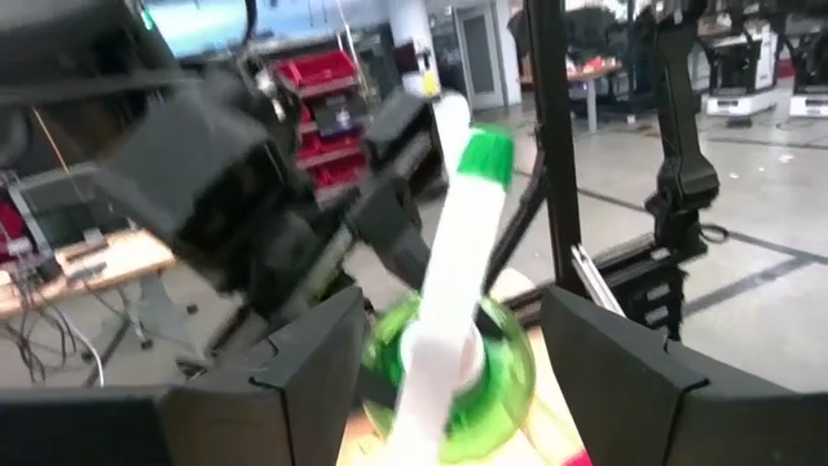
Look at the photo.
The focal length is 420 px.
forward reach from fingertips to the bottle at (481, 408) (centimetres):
3.4
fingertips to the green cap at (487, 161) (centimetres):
3.9
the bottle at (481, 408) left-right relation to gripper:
right
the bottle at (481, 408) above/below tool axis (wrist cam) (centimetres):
down by 6.3
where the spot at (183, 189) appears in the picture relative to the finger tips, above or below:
above
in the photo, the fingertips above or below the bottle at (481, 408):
above
